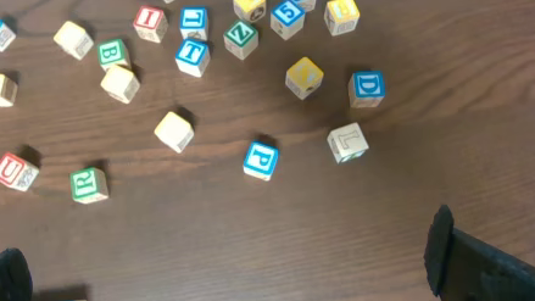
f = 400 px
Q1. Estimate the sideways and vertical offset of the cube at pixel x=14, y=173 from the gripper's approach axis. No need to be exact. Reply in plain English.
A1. The gripper should go 231 mm to the left and 154 mm down.

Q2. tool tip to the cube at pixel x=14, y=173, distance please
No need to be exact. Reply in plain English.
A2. Around 412 mm to the cube at pixel x=14, y=173.

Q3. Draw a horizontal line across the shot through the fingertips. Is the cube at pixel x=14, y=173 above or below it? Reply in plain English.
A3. The cube at pixel x=14, y=173 appears above the fingertips in the shot.

